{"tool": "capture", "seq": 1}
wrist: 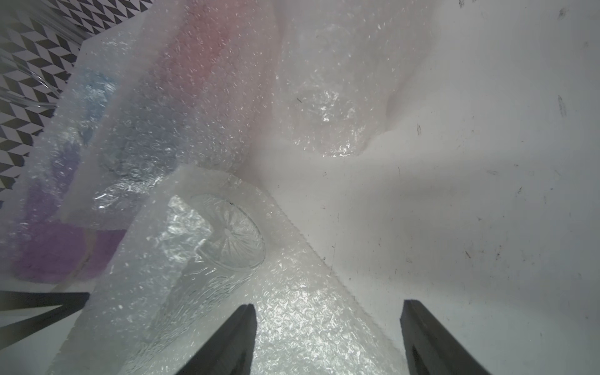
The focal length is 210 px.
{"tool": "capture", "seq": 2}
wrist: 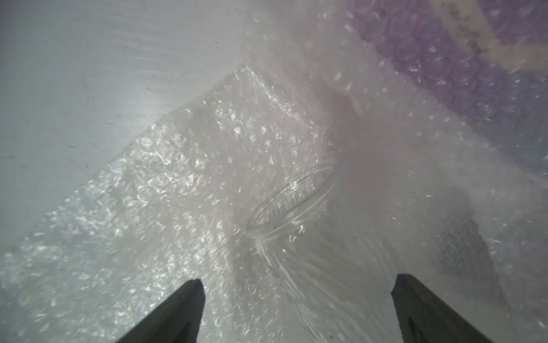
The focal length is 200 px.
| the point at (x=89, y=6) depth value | 12.2 cm |
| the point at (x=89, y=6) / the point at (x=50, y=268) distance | 14.9 cm |
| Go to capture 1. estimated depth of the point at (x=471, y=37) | 18.5 cm |
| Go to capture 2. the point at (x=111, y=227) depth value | 12.6 cm |
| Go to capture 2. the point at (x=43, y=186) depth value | 11.9 cm |
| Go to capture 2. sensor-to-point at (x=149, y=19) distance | 12.9 cm |
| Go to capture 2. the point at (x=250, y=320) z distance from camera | 14.9 cm |
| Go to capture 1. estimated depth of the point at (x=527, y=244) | 14.0 cm |
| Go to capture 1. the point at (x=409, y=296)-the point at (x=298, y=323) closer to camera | the point at (x=409, y=296) |
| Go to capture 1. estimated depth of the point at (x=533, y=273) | 13.6 cm |
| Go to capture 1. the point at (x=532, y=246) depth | 13.9 cm |
